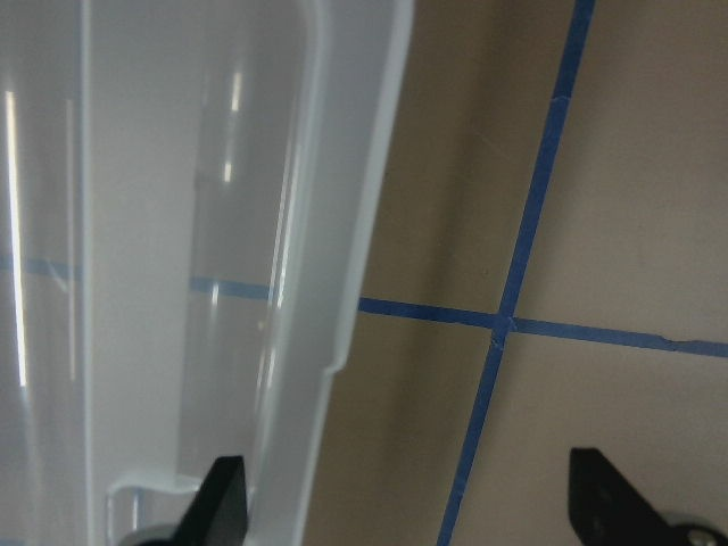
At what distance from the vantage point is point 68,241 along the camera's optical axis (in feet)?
1.03

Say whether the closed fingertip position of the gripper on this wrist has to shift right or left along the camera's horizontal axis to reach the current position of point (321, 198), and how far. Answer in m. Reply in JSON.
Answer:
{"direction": "left", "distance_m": 0.038}

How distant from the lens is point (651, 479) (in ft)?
1.26

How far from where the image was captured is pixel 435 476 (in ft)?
1.25

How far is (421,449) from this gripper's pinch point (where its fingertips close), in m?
0.23

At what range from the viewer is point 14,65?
10.92 inches

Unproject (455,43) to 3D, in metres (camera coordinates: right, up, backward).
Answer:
(0.046, 0.120, -0.276)

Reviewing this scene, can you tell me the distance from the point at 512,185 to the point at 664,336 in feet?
0.48

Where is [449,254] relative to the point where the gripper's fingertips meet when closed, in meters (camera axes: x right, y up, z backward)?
(0.039, 0.069, -0.159)

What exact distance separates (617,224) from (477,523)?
24.4 centimetres

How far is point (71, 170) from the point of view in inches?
11.77

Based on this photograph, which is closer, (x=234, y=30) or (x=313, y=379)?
(x=234, y=30)

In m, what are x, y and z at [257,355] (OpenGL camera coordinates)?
(-0.071, -0.054, -0.345)

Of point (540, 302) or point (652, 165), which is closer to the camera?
point (652, 165)

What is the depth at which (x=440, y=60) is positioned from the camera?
279mm

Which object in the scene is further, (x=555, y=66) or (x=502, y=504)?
(x=502, y=504)

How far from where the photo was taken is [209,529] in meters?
0.11

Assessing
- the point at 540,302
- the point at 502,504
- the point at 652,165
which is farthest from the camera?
the point at 502,504

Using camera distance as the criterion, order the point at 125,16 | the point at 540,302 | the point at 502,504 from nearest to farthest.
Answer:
the point at 125,16 → the point at 540,302 → the point at 502,504

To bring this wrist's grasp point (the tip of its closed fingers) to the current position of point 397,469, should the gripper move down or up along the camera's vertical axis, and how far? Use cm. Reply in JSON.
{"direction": "down", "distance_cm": 8.3}

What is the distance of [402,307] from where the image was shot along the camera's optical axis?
0.33 meters

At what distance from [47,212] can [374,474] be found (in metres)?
0.28

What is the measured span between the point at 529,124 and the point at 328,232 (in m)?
0.13

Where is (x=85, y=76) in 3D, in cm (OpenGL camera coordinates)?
(-14.9, 10.4, -28.0)

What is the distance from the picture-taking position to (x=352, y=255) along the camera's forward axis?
1.048 feet

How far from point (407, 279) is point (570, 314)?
0.11 meters

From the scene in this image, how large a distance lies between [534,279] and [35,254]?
302 mm
